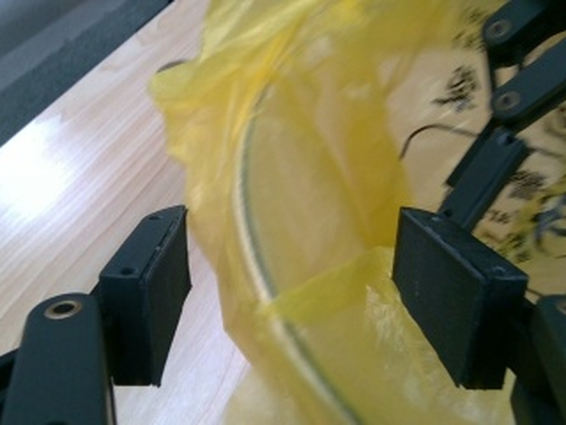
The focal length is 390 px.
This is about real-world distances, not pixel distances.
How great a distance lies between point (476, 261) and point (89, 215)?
26.6 cm

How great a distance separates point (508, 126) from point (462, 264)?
0.06 meters

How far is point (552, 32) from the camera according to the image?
120 mm

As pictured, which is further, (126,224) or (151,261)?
(126,224)

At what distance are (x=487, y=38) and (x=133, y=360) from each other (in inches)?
5.08

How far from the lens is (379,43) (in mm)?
148

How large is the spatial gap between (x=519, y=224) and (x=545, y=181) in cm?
1.6

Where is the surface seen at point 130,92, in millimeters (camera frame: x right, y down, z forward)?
(-140, -109, 342)

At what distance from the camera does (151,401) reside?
205 millimetres

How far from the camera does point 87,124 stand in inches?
12.57

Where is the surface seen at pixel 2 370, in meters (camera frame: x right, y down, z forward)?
(-0.045, 0.025, 0.058)

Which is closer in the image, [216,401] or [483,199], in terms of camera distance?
[483,199]

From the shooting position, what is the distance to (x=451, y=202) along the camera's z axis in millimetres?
107

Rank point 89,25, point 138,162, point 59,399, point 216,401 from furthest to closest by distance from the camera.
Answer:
point 89,25 > point 138,162 > point 216,401 > point 59,399

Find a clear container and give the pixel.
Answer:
[259, 266]

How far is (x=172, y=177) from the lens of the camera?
11.35 inches

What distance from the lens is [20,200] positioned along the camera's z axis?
10.84 inches

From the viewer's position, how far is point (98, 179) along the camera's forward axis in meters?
0.29
